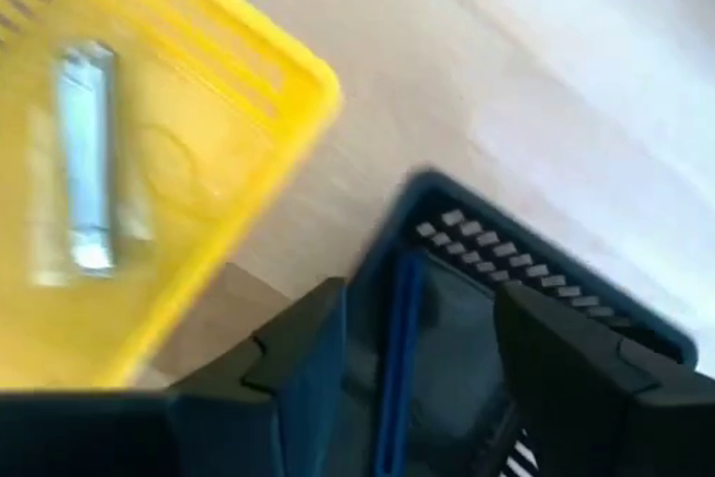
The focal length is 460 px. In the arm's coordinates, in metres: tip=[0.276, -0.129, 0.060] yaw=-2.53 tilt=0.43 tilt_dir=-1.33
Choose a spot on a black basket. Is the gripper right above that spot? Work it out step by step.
Black basket: at (459, 333)
Going straight down, the gripper lands at: (380, 276)
Gap right in the picture: about 0.032 m
Gap up in the picture: about -0.022 m
Picture right, in the arm's axes = (cos(yaw), sin(yaw)) = (cos(-2.53), sin(-2.53)) = (-0.819, -0.574)
Picture up, in the arm's axes = (-sin(yaw), cos(yaw)) = (0.574, -0.819)
Move = gap right * picture right + gap up * picture up = 0.032 * (-0.819, -0.574) + (-0.022) * (0.574, -0.819) = (-0.039, 0.000) m
New position = tip + move = (0.276, -0.129) + (-0.039, 0.000) = (0.237, -0.129) m
Distance to move = sqrt((-0.039)^2 + 0.000^2) = 0.039 m
Lined up (within 0.02 m)? 0.039 >= 0.02, so no
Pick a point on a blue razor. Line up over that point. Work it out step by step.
Blue razor: at (398, 350)
Going straight down, the gripper lands at: (380, 276)
Gap right in the picture: about 0.007 m
Gap up in the picture: about -0.028 m
Picture right, in the arm's axes = (cos(yaw), sin(yaw)) = (cos(-2.53), sin(-2.53)) = (-0.819, -0.574)
Picture up, in the arm's axes = (-sin(yaw), cos(yaw)) = (0.574, -0.819)
Move = gap right * picture right + gap up * picture up = 0.007 * (-0.819, -0.574) + (-0.028) * (0.574, -0.819) = (-0.022, 0.019) m
New position = tip + move = (0.276, -0.129) + (-0.022, 0.019) = (0.254, -0.110) m
Distance to move = sqrt((-0.022)^2 + 0.019^2) = 0.029 m
Already lined up (within 0.02 m)? 0.029 >= 0.02, so no
